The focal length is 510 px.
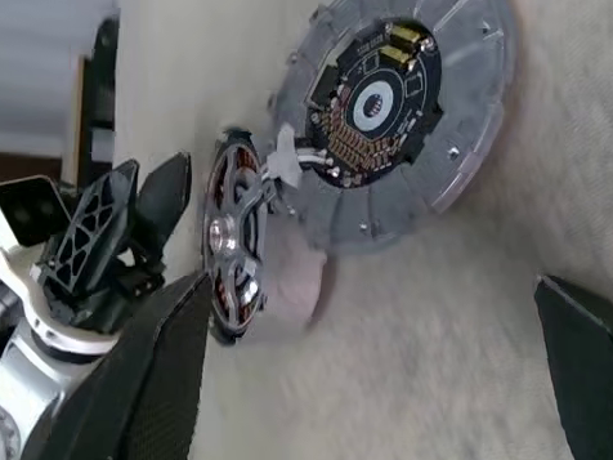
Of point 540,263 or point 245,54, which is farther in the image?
point 245,54

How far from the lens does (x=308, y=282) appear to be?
0.191m

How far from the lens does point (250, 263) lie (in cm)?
19.0

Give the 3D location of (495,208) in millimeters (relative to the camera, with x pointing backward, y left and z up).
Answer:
(-123, -46, 5)

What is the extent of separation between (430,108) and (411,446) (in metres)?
0.099

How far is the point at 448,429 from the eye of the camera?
0.137 m

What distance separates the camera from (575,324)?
8.6 cm

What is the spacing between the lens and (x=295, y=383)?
218 mm

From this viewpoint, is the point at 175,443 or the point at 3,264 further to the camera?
the point at 3,264

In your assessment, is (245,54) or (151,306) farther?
(245,54)

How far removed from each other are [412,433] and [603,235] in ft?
0.268

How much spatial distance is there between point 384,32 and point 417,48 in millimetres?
16

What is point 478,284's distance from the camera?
0.422 ft

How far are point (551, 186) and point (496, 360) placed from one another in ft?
0.144

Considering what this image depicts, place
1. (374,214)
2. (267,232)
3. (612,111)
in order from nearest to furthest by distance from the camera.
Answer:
1. (612,111)
2. (374,214)
3. (267,232)

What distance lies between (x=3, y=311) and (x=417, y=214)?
261 millimetres

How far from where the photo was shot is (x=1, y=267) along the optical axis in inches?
10.75

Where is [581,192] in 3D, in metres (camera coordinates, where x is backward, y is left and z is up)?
(-0.105, -0.058, 0.008)

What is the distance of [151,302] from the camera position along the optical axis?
91 mm

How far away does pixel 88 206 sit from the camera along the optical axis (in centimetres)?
26.7

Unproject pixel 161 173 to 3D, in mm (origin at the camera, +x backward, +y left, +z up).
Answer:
(-281, 80, 31)

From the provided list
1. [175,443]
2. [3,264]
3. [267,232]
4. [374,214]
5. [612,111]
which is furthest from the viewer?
[3,264]

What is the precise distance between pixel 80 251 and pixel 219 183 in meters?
0.100
